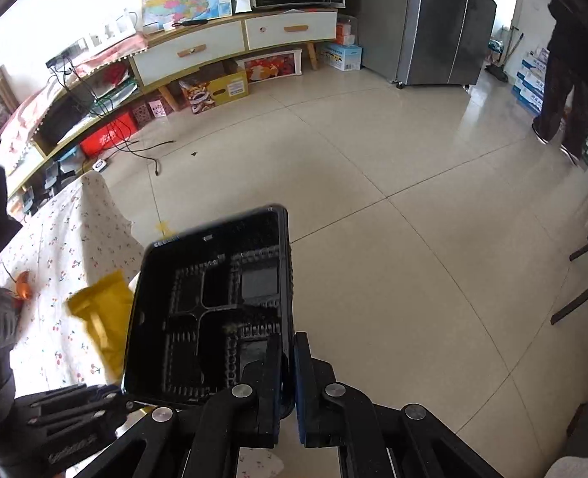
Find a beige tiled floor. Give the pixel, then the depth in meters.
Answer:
(391, 181), 0.723 meters

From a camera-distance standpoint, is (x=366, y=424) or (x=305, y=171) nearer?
(x=366, y=424)

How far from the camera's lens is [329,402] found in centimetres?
6.8

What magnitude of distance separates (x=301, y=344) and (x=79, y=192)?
17.99 inches

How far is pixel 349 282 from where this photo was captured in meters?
0.56

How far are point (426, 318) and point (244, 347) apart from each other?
20.09 inches

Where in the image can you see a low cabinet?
(219, 42)

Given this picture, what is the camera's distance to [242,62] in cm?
100.2

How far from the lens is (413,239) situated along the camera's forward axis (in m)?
0.61

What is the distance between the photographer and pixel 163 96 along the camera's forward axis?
0.94m

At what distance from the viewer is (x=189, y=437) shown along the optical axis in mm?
53

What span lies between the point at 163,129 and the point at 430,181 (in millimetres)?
1063

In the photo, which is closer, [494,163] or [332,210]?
[332,210]

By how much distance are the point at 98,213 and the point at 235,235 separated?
36.7 centimetres

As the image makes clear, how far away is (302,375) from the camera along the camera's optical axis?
81 mm

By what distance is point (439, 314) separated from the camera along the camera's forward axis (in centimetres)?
50.6

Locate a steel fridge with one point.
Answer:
[441,30]

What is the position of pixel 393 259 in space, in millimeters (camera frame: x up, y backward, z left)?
(-43, -585, -239)

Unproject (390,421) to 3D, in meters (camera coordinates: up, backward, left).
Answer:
(-0.054, -0.059, -0.030)

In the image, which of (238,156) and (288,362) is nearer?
(288,362)
